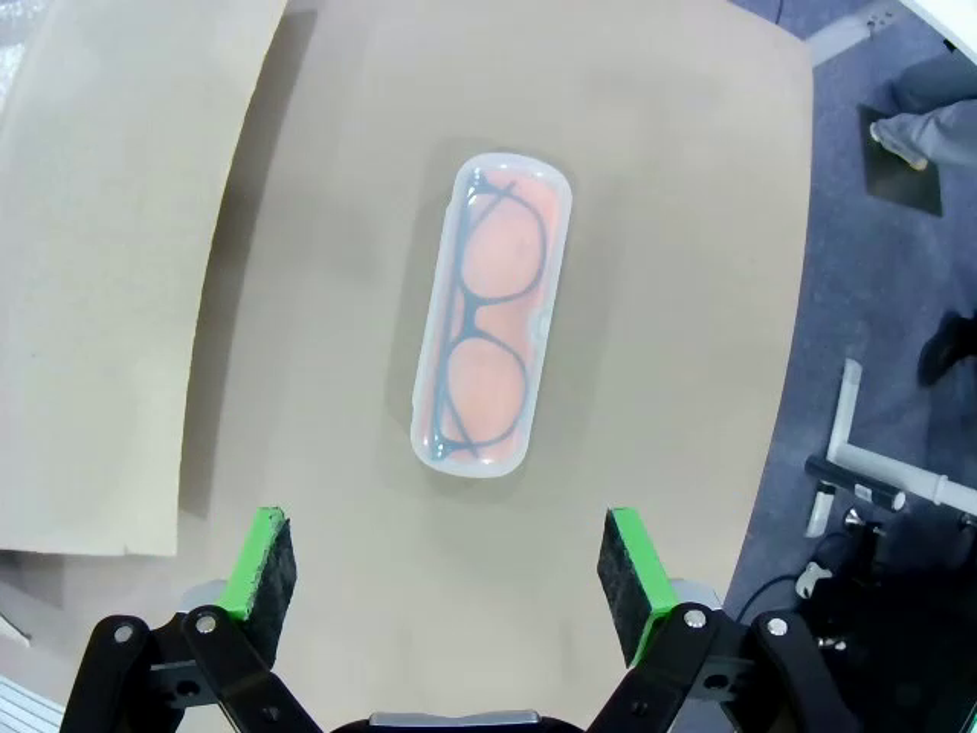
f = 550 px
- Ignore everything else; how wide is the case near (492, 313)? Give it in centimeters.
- 6 cm.
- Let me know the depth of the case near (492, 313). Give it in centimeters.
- 29 cm.
